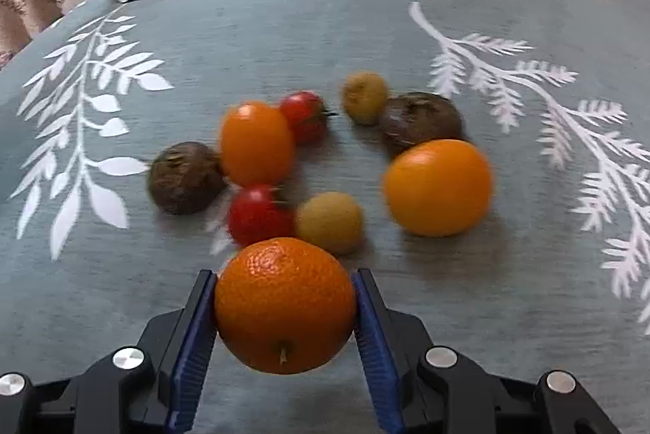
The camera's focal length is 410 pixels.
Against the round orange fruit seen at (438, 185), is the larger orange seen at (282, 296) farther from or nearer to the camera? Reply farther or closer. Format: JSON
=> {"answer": "closer"}
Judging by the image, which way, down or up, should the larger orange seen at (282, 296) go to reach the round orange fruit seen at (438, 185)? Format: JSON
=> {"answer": "up"}
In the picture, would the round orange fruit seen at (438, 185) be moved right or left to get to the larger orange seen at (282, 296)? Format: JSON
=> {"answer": "left"}
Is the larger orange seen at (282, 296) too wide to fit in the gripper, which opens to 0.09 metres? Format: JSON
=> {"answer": false}
